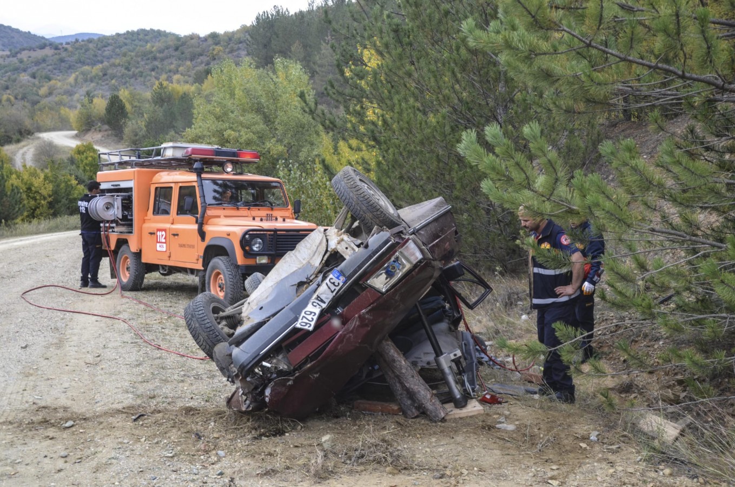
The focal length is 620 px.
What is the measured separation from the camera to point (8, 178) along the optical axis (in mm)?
31641

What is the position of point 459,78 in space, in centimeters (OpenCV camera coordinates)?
(125, -222, 841)

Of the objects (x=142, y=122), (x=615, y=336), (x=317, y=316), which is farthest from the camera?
(x=142, y=122)

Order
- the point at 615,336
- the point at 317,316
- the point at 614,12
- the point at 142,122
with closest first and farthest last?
the point at 614,12
the point at 317,316
the point at 615,336
the point at 142,122

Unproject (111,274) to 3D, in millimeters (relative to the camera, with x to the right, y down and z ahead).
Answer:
(-5030, 612, 12266)

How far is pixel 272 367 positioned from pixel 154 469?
0.94m

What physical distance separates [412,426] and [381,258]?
1243 millimetres

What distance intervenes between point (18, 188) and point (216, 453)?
29.9 meters

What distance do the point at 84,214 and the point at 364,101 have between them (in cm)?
538

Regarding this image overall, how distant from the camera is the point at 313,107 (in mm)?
11523

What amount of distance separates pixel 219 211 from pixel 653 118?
6.76 m

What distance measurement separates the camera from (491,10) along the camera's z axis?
805cm

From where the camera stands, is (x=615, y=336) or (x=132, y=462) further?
(x=615, y=336)

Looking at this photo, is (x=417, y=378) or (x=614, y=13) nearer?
(x=614, y=13)

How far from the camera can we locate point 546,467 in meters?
3.78

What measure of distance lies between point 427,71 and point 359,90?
8.90ft

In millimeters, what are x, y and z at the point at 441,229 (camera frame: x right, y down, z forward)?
(572, -111, 4816)

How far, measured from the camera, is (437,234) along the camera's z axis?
477 cm

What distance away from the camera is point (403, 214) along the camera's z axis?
5172 millimetres

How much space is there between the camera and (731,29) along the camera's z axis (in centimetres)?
384

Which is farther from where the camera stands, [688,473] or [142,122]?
[142,122]

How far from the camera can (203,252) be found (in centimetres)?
912

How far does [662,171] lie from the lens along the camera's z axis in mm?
3844
